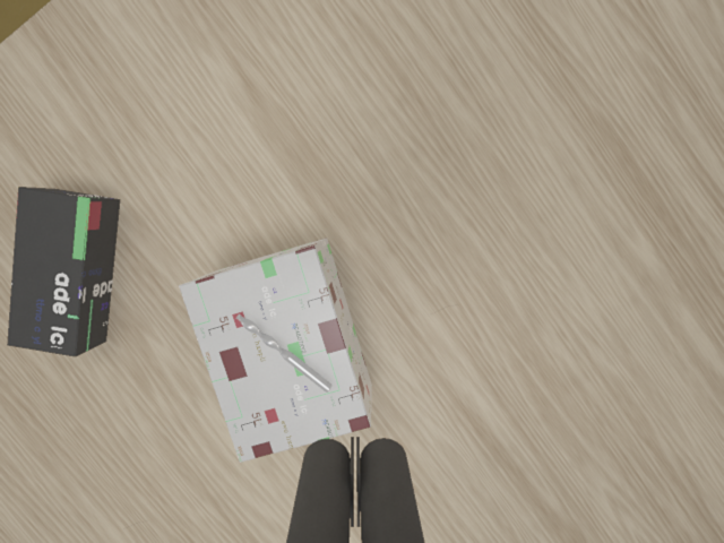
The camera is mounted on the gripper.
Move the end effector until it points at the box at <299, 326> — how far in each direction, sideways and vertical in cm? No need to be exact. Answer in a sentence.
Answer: Relative to where the gripper currently aims, the box at <299, 326> lies 3 cm left and 0 cm up.
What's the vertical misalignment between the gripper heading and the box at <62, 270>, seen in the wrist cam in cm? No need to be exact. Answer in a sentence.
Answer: In the wrist view, the vertical jog that puts the tool tip in line with the box at <62, 270> is 3 cm up.
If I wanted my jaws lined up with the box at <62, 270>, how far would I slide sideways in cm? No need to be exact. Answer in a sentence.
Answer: The side offset from the fingertips to the box at <62, 270> works out to 19 cm left.
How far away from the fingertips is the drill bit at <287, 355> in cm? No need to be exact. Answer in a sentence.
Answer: Measured at the fingertips, my distance to the drill bit at <287, 355> is 16 cm.
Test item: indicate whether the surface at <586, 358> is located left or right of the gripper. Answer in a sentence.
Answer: Relative to my fingers, the surface at <586, 358> is on my right.
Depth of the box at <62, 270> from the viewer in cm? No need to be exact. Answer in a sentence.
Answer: The box at <62, 270> lies at roughly 33 cm from the camera.
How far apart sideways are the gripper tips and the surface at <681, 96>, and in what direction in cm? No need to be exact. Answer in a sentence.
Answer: The TCP must translate sideways to align with the surface at <681, 96>, by 22 cm right.
